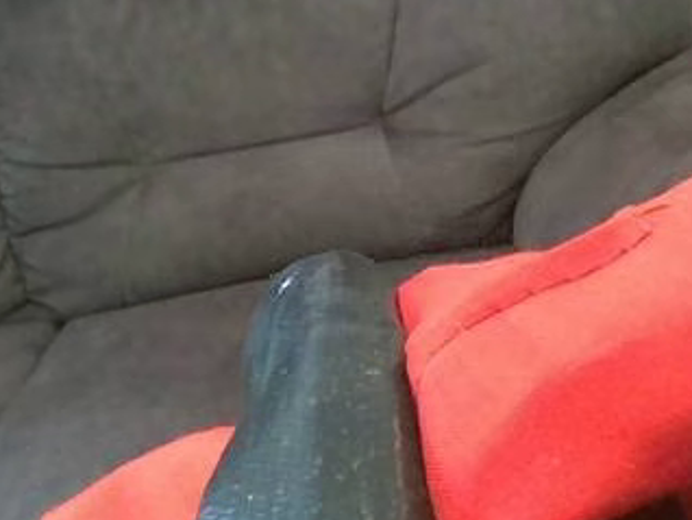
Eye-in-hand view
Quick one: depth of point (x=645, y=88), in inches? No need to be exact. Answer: approximately 29 in
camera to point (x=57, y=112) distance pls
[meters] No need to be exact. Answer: approximately 0.78 m
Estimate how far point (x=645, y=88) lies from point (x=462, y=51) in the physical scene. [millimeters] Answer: approximately 157 mm
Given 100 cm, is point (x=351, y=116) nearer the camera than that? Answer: yes
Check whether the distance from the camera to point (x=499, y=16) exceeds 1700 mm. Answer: no
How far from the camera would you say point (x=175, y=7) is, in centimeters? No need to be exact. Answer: approximately 75 cm
